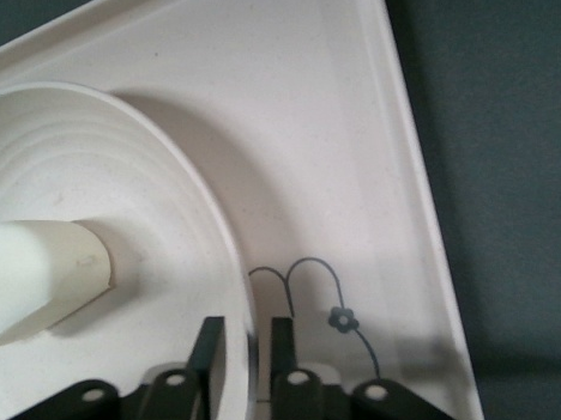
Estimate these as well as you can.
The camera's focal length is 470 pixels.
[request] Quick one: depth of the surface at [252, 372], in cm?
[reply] Approx. 15.9 cm
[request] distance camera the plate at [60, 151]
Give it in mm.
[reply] Approx. 202 mm
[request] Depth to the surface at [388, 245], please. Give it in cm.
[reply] Approx. 15.6 cm
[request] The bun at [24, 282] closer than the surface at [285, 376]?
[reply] No
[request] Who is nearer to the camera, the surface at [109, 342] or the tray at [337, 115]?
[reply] The tray at [337, 115]
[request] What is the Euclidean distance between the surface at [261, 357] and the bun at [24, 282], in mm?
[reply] Approx. 91 mm
